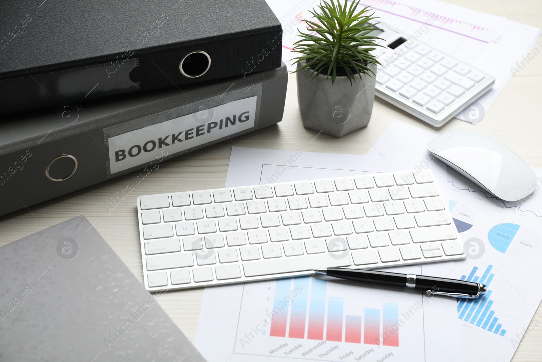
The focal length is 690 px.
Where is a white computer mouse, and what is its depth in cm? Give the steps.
Location: (485, 163)
Edge pixels: (435, 138), (533, 189)
Size in the image = √((533 − 435)² + (189 − 138)²) = 110 px
Actual size ≈ 10.6 cm
Distance = focal length × actual size / size in the image = 690 × 10.6 / 110 = 66.5 cm
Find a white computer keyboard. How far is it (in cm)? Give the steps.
Location: (294, 230)
Edge pixels: (142, 241), (449, 216)
Size in the image = √((449 − 142)² + (241 − 216)²) = 308 px
Actual size ≈ 27.1 cm
Distance = focal length × actual size / size in the image = 690 × 27.1 / 308 = 60.7 cm
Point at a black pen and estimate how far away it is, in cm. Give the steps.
Location: (410, 282)
Edge pixels: (316, 269), (486, 290)
Size in the image = √((486 − 316)² + (290 − 269)²) = 171 px
Actual size ≈ 14.4 cm
Distance = focal length × actual size / size in the image = 690 × 14.4 / 171 = 58.1 cm
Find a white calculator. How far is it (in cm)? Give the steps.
Location: (425, 78)
Edge pixels: (376, 54), (475, 99)
Size in the image = √((475 − 376)² + (99 − 54)²) = 109 px
Actual size ≈ 11.6 cm
Distance = focal length × actual size / size in the image = 690 × 11.6 / 109 = 73.4 cm
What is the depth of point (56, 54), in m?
0.560
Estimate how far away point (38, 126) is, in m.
0.571
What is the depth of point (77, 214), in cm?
61.2
